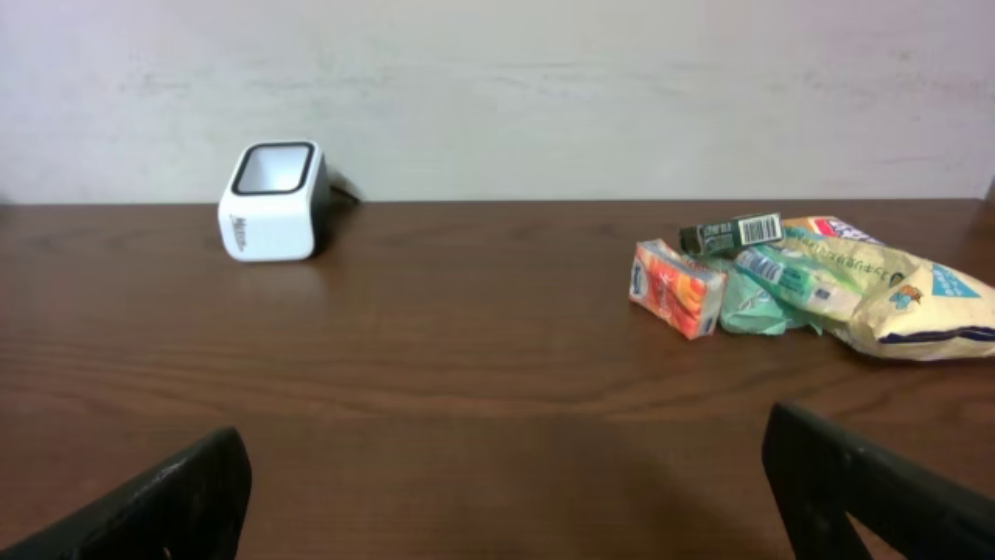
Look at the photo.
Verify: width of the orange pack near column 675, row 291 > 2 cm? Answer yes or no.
yes
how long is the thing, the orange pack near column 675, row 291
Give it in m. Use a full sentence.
The length of the orange pack near column 675, row 291 is about 0.073 m.
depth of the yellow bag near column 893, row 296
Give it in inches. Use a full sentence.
In camera coordinates, the yellow bag near column 893, row 296 has a depth of 12.5 in.
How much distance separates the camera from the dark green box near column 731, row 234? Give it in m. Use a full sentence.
The distance between the lens and the dark green box near column 731, row 234 is 0.392 m.
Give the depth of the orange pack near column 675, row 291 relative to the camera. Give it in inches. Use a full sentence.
The orange pack near column 675, row 291 is at a depth of 14.5 in.
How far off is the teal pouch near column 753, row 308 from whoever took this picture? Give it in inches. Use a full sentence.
Looking through the camera, the teal pouch near column 753, row 308 is about 14.6 in away.
